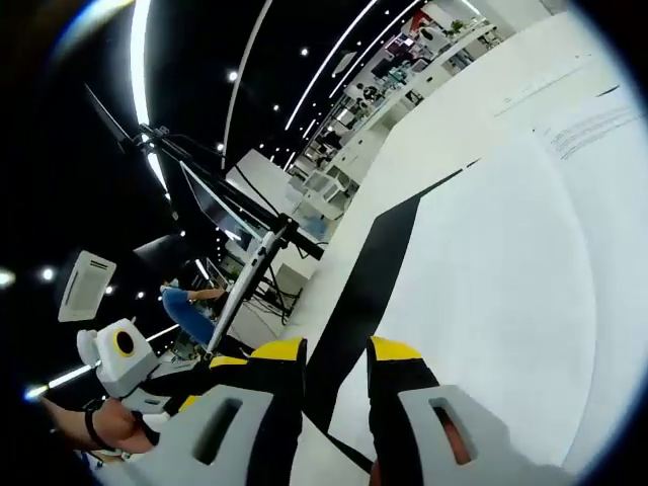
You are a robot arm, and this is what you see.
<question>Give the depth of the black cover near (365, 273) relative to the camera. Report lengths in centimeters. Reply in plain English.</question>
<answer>The black cover near (365, 273) has a depth from the camera of 28.7 cm.</answer>
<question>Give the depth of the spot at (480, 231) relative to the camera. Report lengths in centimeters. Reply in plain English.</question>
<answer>The spot at (480, 231) has a depth from the camera of 14.6 cm.</answer>
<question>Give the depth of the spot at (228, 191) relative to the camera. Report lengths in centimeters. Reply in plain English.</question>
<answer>The spot at (228, 191) has a depth from the camera of 50.3 cm.</answer>
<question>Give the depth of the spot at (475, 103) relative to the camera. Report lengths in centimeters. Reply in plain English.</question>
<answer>The spot at (475, 103) has a depth from the camera of 27.4 cm.</answer>
